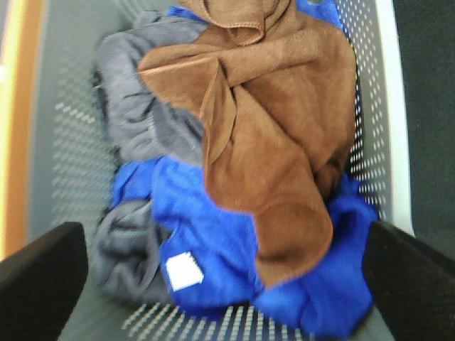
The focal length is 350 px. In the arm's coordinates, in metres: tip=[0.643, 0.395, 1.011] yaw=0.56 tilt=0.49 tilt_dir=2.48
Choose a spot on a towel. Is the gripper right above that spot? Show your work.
Towel: pixel (277, 142)
Going straight down, the gripper lands at: (259, 213)
Offset right in the image ≈ 0.015 m
Offset up in the image ≈ 0.061 m
Image right, in the arm's axes = (cos(yaw), sin(yaw)) = (cos(0.56), sin(0.56)) = (0.847, 0.531)
Image up, in the arm's axes = (-sin(yaw), cos(yaw)) = (-0.531, 0.847)
Move = offset right × image right + offset up × image up = 0.015 × (0.847, 0.531) + 0.061 × (-0.531, 0.847) = (-0.020, 0.060) m
New position = tip + move = (0.643, 0.395) + (-0.020, 0.060) = (0.623, 0.455) m
Distance to move = √((-0.020)² + 0.060²) = 0.063 m
Lined up (within 0.02 m)? 0.063 ≥ 0.02, so no
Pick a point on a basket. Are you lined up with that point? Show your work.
Basket: pixel (390, 142)
Going straight down, the gripper lands at: (259, 213)
Offset right in the image ≈ 0.089 m
Offset up in the image ≈ 0.052 m
Image right, in the arm's axes = (cos(yaw), sin(yaw)) = (cos(0.56), sin(0.56)) = (0.847, 0.531)
Image up, in the arm's axes = (-sin(yaw), cos(yaw)) = (-0.531, 0.847)
Move = offset right × image right + offset up × image up = 0.089 × (0.847, 0.531) + 0.052 × (-0.531, 0.847) = (0.048, 0.091) m
New position = tip + move = (0.643, 0.395) + (0.048, 0.091) = (0.691, 0.486) m
Distance to move = √(0.048² + 0.091²) = 0.103 m
Lined up (within 0.02 m)? 0.103 ≥ 0.02, so no
